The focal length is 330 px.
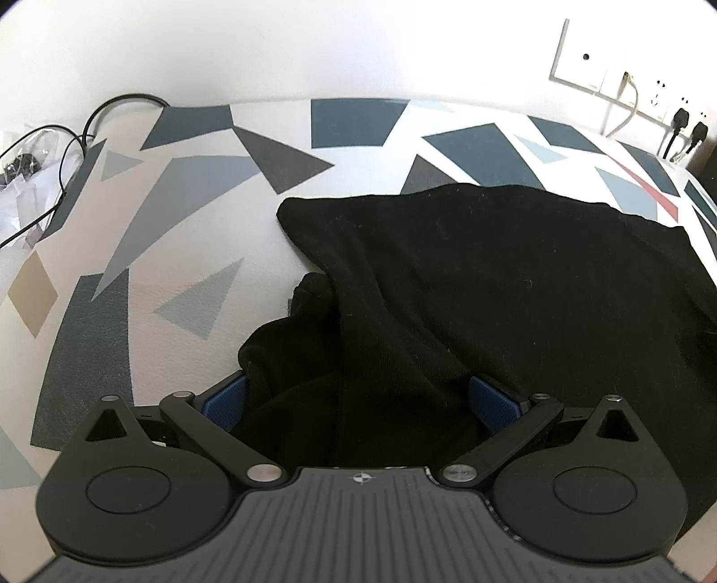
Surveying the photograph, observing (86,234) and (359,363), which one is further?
(86,234)

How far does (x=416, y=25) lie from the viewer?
26.1 centimetres

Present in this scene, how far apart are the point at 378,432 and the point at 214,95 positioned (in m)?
0.386

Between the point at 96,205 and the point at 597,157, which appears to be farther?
the point at 597,157

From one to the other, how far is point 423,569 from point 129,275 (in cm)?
23.5

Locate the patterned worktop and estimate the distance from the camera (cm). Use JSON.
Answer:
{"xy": [188, 215], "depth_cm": 21.8}

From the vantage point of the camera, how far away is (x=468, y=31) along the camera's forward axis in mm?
264

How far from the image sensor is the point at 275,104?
1.036ft

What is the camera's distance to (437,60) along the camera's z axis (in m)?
0.298

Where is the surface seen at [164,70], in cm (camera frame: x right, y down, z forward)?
(-23.0, -26.2, 26.5)

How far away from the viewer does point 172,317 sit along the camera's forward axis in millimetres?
172

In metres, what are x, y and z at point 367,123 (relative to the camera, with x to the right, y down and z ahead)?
(0.004, -0.169, 0.294)

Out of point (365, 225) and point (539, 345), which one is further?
point (365, 225)

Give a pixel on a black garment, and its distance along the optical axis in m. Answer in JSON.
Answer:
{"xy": [493, 287], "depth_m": 0.170}

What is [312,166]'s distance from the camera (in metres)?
0.250

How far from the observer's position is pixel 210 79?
0.291 m

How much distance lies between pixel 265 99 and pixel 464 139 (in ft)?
0.744

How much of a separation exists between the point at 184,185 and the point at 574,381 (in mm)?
309

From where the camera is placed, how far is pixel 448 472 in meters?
0.061
